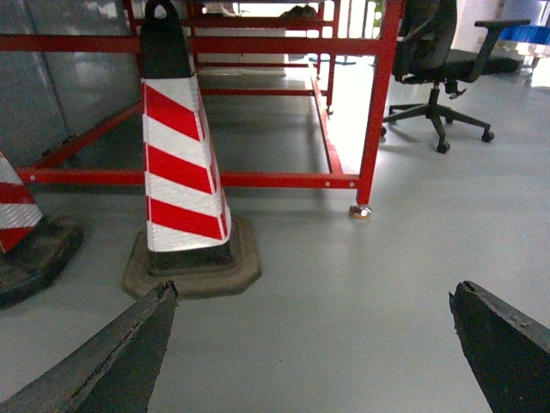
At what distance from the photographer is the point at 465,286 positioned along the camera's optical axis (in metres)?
0.095

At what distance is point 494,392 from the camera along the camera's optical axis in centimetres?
8.4

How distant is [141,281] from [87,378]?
0.897 meters

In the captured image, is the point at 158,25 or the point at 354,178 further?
the point at 354,178

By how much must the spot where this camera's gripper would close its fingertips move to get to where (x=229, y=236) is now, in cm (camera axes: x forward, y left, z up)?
(83.6, 15.1, -3.5)

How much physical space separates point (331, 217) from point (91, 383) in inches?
46.33

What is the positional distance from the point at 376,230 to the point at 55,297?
954 millimetres

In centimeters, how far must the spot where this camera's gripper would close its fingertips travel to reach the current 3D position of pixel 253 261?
88.0

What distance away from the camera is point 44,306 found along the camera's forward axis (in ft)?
2.810

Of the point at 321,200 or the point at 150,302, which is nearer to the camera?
the point at 150,302

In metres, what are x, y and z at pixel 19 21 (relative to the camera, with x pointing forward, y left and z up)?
(1.291, 0.982, 0.728)

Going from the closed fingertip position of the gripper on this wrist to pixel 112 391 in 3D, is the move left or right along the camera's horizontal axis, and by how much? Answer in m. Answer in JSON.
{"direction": "left", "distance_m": 0.044}

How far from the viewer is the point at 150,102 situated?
0.744 m

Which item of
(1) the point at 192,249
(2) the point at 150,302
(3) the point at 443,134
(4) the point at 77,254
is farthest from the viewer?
(3) the point at 443,134

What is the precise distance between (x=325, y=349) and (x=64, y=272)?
749 millimetres

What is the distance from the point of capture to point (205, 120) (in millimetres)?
854

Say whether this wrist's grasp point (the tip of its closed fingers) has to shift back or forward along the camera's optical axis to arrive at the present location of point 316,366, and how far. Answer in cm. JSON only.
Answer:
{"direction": "forward", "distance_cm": 62.6}

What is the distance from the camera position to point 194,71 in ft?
2.579

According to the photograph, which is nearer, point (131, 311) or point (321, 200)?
point (131, 311)

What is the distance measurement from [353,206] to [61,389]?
1.218 meters

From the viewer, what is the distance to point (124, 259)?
1017 mm

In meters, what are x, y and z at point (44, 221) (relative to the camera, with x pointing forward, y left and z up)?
(1.020, 0.705, -0.020)

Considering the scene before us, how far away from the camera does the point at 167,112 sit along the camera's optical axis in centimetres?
75.7

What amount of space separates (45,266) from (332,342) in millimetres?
758

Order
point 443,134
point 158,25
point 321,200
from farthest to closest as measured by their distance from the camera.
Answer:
point 443,134
point 321,200
point 158,25

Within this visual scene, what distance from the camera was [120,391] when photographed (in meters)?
0.074

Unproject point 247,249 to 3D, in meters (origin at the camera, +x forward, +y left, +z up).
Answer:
(1.011, 0.098, -0.103)
